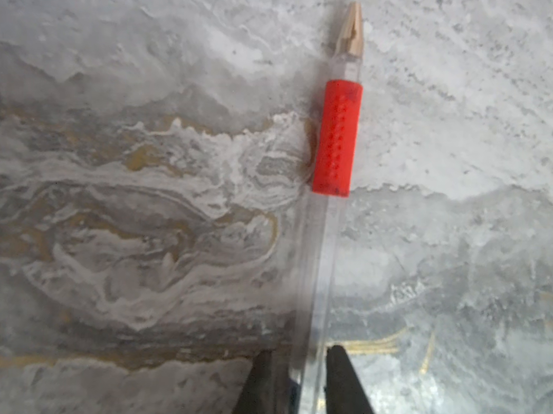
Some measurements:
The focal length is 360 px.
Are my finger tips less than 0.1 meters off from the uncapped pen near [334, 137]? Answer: yes
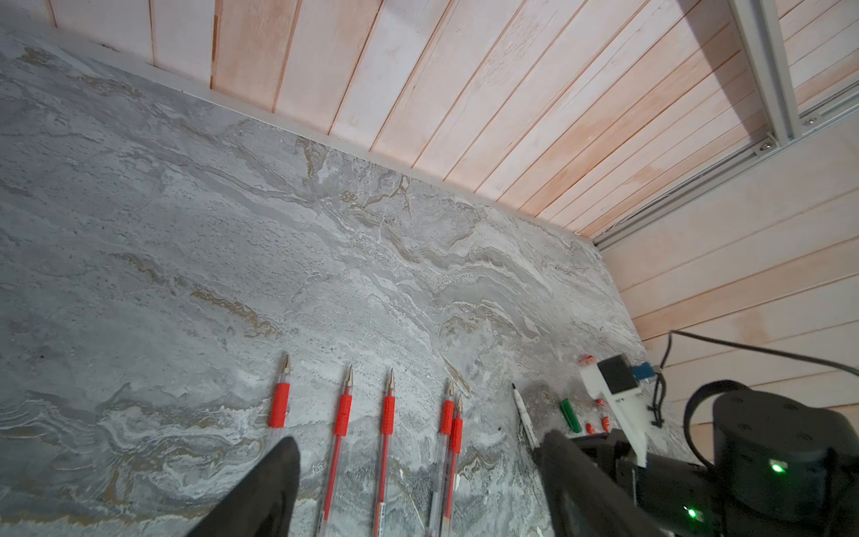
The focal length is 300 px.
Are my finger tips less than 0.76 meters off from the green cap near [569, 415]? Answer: yes
